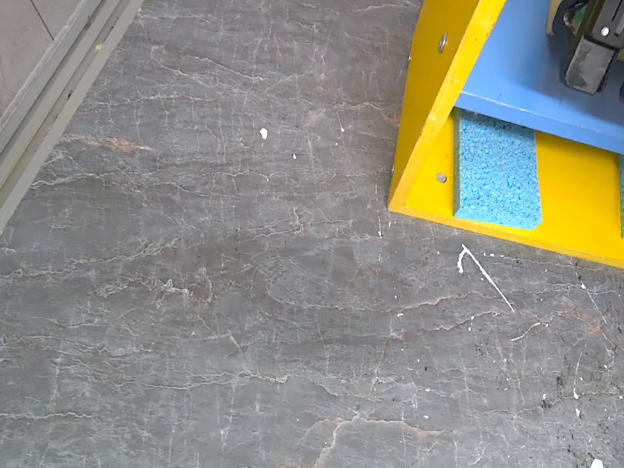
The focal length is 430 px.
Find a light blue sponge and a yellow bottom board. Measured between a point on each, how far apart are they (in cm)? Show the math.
Light blue sponge: at (496, 146), depth ≈ 39.1 cm
Yellow bottom board: at (590, 220), depth ≈ 40.4 cm
Gap across the image ≈ 11.1 cm
Depth gap = 40.4 − 39.1 = 1.3 cm
Distance = √(gap across the image² + depth gap²) = √(11.1² + 1.3²) = 11.2 cm
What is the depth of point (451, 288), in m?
0.367
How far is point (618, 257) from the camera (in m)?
0.397
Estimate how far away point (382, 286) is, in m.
0.356
